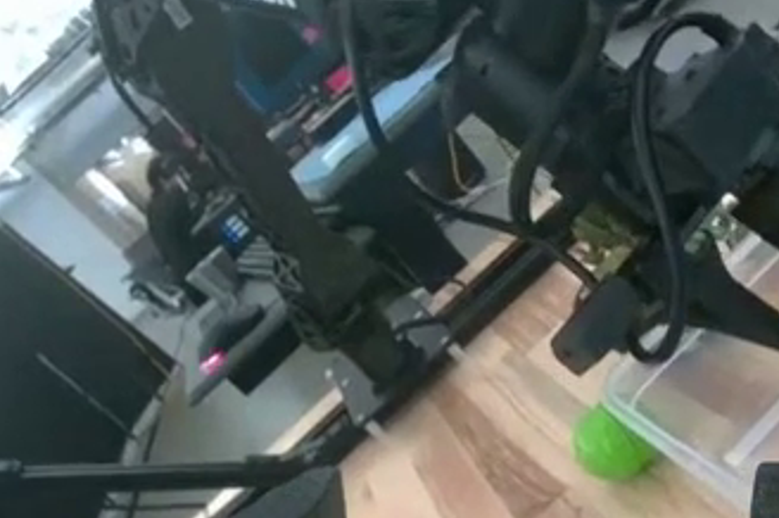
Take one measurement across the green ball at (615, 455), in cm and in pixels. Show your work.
Physical size ≈ 4.3 cm
Edges: (578, 425), (637, 473)
Size in the image = √((637 - 578)² + (473 - 425)²) = 76 px
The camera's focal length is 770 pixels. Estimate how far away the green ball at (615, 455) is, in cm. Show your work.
Distance from the camera = focal length · physical size / size in the image = 770 · 4.3 / 76 = 43.6 cm
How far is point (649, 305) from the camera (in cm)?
33.1
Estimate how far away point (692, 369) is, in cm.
49.0
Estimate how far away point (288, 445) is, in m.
0.830
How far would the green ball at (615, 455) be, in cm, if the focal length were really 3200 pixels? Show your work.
Distance from the camera = focal length · physical size / size in the image = 3200 · 4.3 / 76 = 181.1 cm
